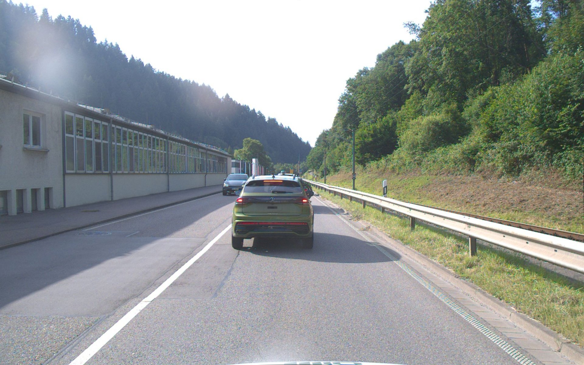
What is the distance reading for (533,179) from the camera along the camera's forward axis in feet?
96.1

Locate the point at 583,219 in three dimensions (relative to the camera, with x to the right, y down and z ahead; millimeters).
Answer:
(11483, 1519, 19665)

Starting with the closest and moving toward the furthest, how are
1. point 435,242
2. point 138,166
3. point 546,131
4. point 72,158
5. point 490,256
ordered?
point 490,256, point 435,242, point 72,158, point 546,131, point 138,166

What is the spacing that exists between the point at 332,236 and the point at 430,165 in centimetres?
3959

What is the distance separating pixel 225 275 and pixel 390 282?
8.12ft

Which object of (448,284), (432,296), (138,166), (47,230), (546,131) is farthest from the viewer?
(138,166)

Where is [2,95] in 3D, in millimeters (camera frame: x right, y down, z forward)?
(-9375, -2565, 15653)

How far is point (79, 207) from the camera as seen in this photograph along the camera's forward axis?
19.7 metres

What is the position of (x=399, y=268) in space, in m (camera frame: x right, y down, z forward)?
(1.74, 1.43, 8.31)

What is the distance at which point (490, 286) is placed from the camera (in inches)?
251

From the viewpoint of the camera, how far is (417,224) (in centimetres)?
1270

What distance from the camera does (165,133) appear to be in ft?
125

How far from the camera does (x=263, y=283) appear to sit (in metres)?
6.95

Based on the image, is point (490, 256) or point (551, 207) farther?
point (551, 207)

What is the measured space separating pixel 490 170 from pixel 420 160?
18032 mm

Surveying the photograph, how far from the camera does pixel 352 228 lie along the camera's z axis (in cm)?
1426

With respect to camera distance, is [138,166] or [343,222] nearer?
[343,222]

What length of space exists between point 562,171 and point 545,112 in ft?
13.4

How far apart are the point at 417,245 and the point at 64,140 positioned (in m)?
15.5

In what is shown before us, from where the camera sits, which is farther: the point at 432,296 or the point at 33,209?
the point at 33,209

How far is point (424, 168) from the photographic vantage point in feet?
167

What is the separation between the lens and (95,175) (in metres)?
23.0

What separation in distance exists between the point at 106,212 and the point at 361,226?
9283 mm
